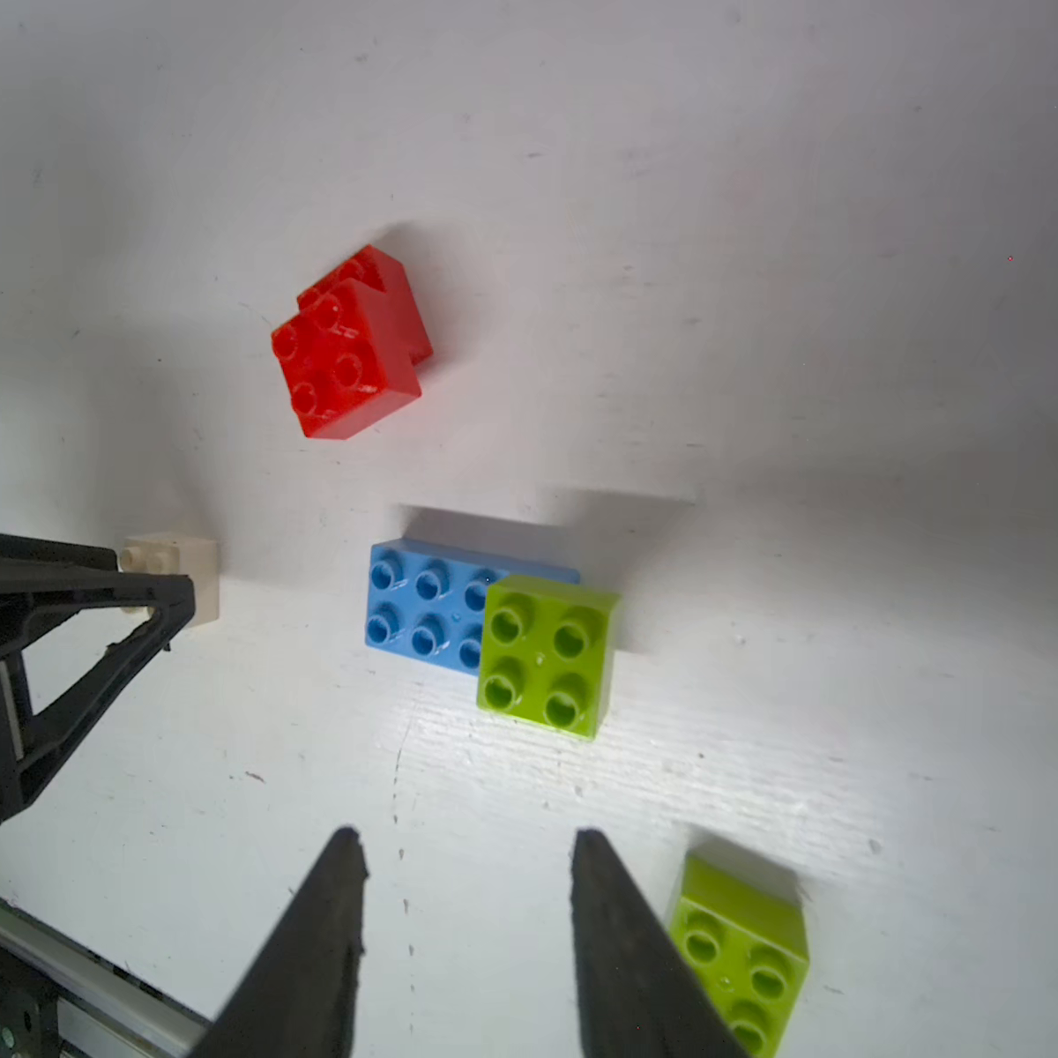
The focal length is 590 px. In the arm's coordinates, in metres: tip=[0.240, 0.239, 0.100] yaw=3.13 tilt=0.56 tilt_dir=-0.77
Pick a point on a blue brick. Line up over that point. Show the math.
Blue brick: at (427, 600)
Where the gripper would land: (550, 728)
Offset right in the image: about -0.041 m
Offset up in the image: about 0.023 m
Image right, in the arm's axes = (cos(yaw), sin(yaw)) = (cos(3.13), sin(3.13)) = (-1.000, 0.012)
Image up, in the arm's axes = (-sin(yaw), cos(yaw)) = (-0.012, -1.000)
Move = offset right * image right + offset up * image up = -0.041 * (-1.000, 0.012) + 0.023 * (-0.012, -1.000) = (0.041, -0.023) m
Goal = tip + move = (0.240, 0.239) + (0.041, -0.023) = (0.281, 0.216) m
Distance to move = sqrt(0.041^2 + (-0.023)^2) = 0.047 m
Lined up to begin with (within 0.02 m)? 0.047 >= 0.02, so no
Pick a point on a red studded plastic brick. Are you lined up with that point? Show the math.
Red studded plastic brick: at (350, 346)
Where the gripper would land: (550, 728)
Offset right in the image: about -0.058 m
Offset up in the image: about 0.089 m
Image right, in the arm's axes = (cos(yaw), sin(yaw)) = (cos(3.13), sin(3.13)) = (-1.000, 0.012)
Image up, in the arm's axes = (-sin(yaw), cos(yaw)) = (-0.012, -1.000)
Move = offset right * image right + offset up * image up = -0.058 * (-1.000, 0.012) + 0.089 * (-0.012, -1.000) = (0.057, -0.090) m
Goal = tip + move = (0.240, 0.239) + (0.057, -0.090) = (0.297, 0.149) m
Distance to move = sqrt(0.057^2 + (-0.090)^2) = 0.107 m
Lined up (within 0.02 m)? 0.107 >= 0.02, so no
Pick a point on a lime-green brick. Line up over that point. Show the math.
Lime-green brick: at (544, 677)
Where the gripper would land: (550, 728)
Offset right in the image: about -0.002 m
Offset up in the image: about 0.011 m
Image right, in the arm's axes = (cos(yaw), sin(yaw)) = (cos(3.13), sin(3.13)) = (-1.000, 0.012)
Image up, in the arm's axes = (-sin(yaw), cos(yaw)) = (-0.012, -1.000)
Move = offset right * image right + offset up * image up = -0.002 * (-1.000, 0.012) + 0.011 * (-0.012, -1.000) = (0.002, -0.011) m
Goal = tip + move = (0.240, 0.239) + (0.002, -0.011) = (0.242, 0.228) m
Distance to move = sqrt(0.002^2 + (-0.011)^2) = 0.011 m
Lined up to begin with (within 0.02 m)? 0.011 < 0.02, so yes
